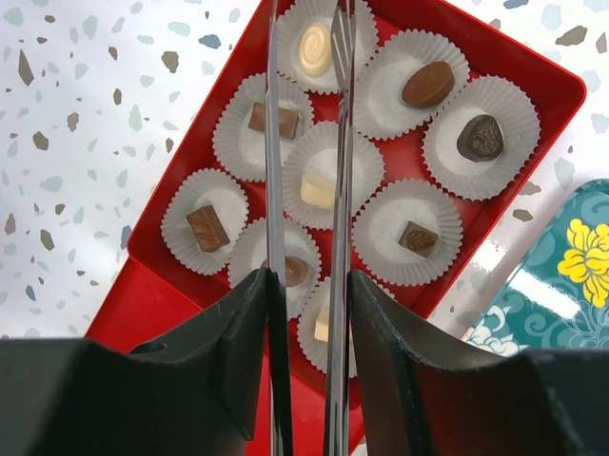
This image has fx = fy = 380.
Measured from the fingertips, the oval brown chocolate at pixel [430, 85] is 0.18 m away.
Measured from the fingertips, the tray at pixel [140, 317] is 0.25 m away.
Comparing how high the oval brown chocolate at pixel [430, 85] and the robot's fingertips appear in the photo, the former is higher.
